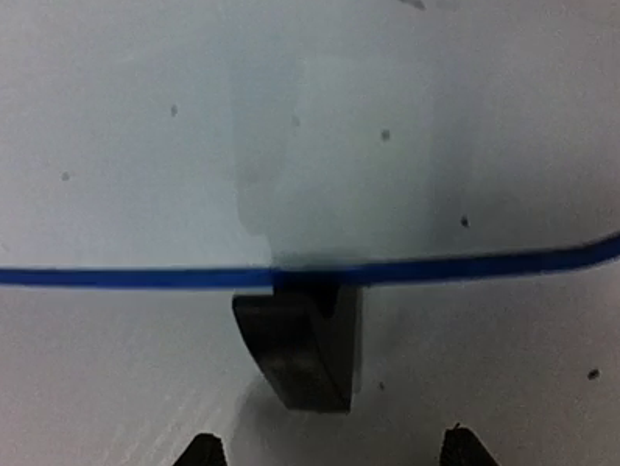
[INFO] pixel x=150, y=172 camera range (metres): 0.07
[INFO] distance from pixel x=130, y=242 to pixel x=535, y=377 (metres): 0.08
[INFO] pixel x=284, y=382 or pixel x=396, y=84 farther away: pixel x=284, y=382
